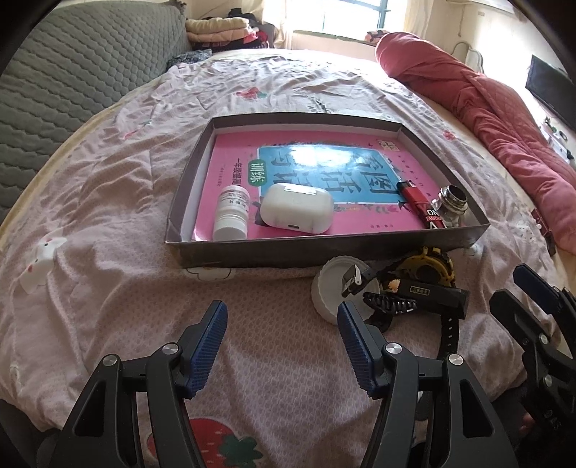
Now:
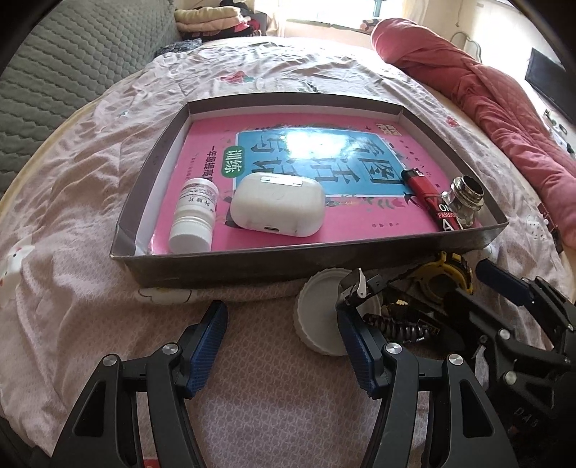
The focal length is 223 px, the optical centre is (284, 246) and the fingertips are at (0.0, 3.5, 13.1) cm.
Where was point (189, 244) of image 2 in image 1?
[231, 234]
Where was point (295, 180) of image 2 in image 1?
[310, 190]
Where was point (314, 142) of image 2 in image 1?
[323, 158]
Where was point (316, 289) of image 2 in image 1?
[329, 270]
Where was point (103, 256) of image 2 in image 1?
[145, 246]
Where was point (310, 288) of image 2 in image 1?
[324, 269]
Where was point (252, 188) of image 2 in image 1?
[277, 195]
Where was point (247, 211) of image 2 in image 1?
[274, 212]
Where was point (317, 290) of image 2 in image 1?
[332, 272]
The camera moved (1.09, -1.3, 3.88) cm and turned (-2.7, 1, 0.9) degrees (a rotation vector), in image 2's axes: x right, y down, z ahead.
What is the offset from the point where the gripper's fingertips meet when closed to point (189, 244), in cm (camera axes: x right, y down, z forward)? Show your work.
Match in image 1: (231, 234)
Lens distortion: too large to triangulate
Depth ≈ 11.2 cm
Right of the camera ≈ -5.1 cm
Down from the camera ≈ -0.1 cm
From the fingertips = (right, down, depth) - fingertips = (-5.1, -0.1, 11.2) - (0.0, 3.5, 13.1) = (-5.1, -3.6, -1.9) cm
Between the fingers? no
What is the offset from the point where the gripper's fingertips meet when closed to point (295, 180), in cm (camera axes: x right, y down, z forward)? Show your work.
Match in image 1: (310, 190)
Lens distortion: too large to triangulate
Depth ≈ 14.0 cm
Right of the camera ≈ 0.7 cm
Down from the camera ≈ -4.3 cm
From the fingertips = (right, down, depth) - fingertips = (0.7, -4.3, 14.0) - (0.0, 3.5, 13.1) = (0.7, -7.8, 0.9) cm
Between the fingers? no
